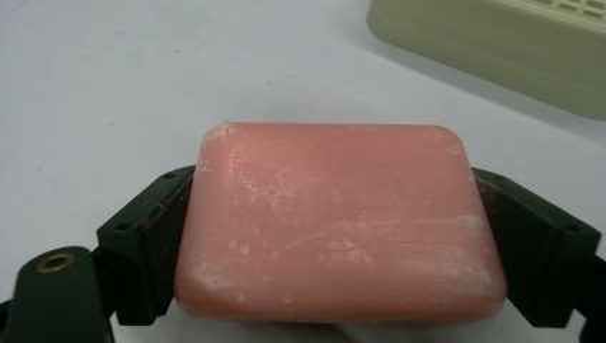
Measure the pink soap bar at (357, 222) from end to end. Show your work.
True size ≈ 7.1 cm
Endpoints: (187, 221), (488, 224)
Size in the image = √((488 − 187)² + (224 − 221)²) = 301 px
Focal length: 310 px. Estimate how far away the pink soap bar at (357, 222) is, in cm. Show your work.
Distance = focal length × true size / size in the image = 310 × 7.1 / 301 = 7.3 cm
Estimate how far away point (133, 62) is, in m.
0.151
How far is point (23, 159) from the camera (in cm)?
12.5
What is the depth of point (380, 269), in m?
0.065
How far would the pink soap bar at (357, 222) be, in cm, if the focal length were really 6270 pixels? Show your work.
Distance = focal length × true size / size in the image = 6270 × 7.1 / 301 = 147.9 cm
